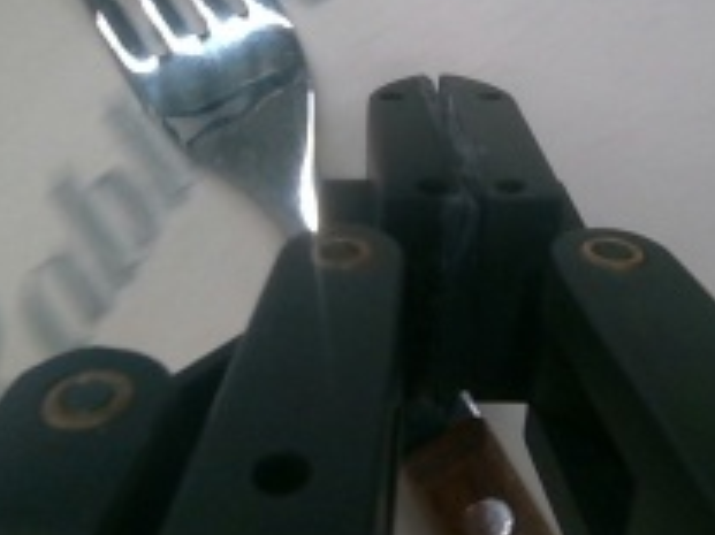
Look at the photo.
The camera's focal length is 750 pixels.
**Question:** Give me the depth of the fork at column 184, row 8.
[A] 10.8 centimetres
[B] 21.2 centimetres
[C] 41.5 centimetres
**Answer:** A

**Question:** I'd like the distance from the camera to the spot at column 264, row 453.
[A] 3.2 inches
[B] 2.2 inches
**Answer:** B

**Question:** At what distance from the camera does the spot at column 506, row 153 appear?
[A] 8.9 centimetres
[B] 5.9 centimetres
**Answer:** A

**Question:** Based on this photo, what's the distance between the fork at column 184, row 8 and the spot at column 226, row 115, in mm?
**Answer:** 17 millimetres

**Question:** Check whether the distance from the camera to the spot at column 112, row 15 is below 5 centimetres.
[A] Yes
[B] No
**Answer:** B

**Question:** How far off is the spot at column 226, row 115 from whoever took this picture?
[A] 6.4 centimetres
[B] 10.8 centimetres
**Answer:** B

